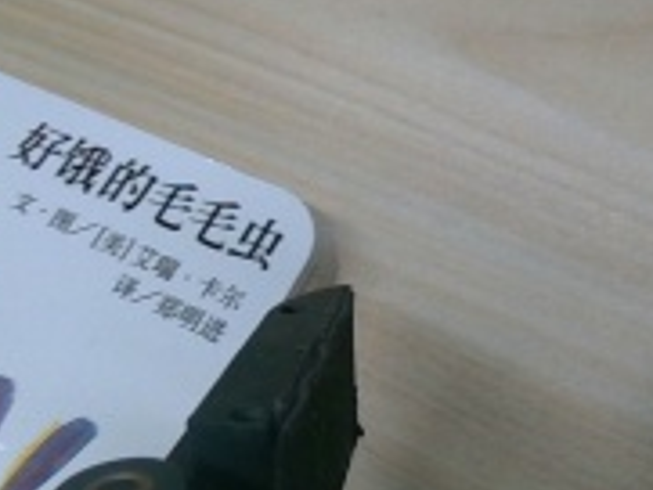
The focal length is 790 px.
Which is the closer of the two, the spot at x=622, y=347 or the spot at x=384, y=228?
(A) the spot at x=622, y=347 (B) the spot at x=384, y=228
(A)
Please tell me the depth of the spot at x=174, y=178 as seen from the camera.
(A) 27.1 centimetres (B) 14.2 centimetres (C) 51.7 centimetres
(B)
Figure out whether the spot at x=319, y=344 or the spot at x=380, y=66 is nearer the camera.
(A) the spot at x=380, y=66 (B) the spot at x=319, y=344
(B)
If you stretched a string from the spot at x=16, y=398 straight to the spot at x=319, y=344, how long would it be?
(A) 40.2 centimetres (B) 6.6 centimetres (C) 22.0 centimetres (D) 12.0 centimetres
(B)
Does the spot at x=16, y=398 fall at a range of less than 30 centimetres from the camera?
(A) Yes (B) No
(A)
